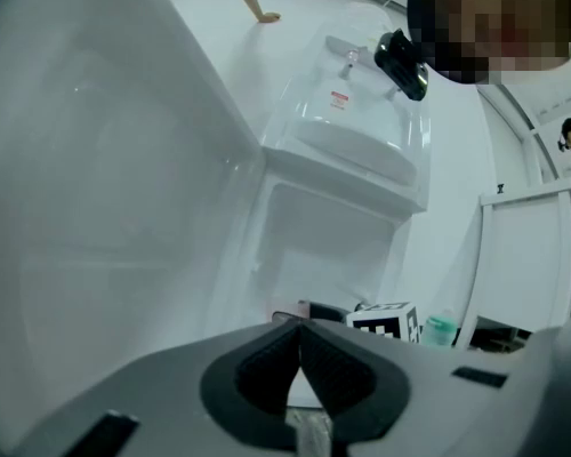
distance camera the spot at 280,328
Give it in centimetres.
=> 9 cm
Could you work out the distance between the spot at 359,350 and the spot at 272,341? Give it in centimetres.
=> 4 cm
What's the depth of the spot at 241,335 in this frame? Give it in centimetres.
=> 8 cm
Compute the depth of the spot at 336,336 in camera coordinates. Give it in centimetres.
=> 8 cm
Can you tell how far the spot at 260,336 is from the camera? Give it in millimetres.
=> 78 mm
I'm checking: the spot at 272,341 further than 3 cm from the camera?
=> Yes
